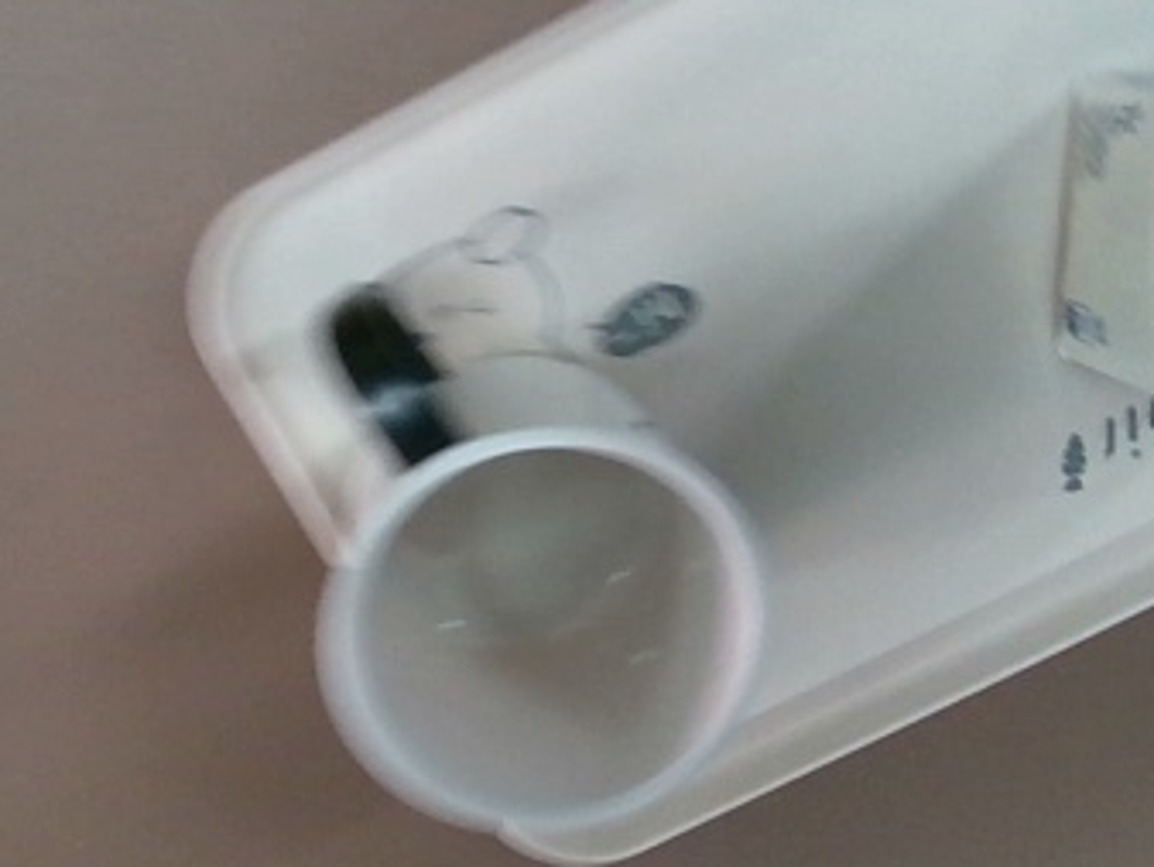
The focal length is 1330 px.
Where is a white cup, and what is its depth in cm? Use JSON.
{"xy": [539, 621], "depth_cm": 37.5}
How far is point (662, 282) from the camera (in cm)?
35.0
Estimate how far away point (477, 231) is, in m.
0.343
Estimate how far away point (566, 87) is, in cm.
33.3
